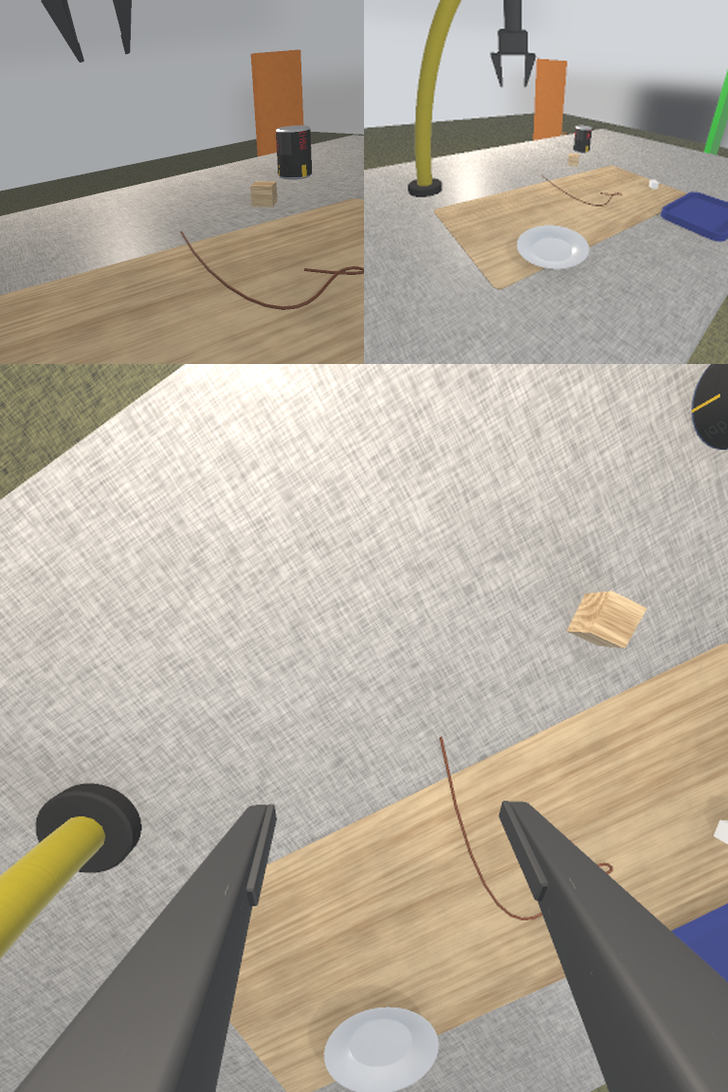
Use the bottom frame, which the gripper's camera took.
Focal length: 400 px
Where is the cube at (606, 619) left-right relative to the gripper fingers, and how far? 0.22 m to the right, roughly.
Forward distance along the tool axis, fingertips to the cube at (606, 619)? About 0.26 m, forward only.
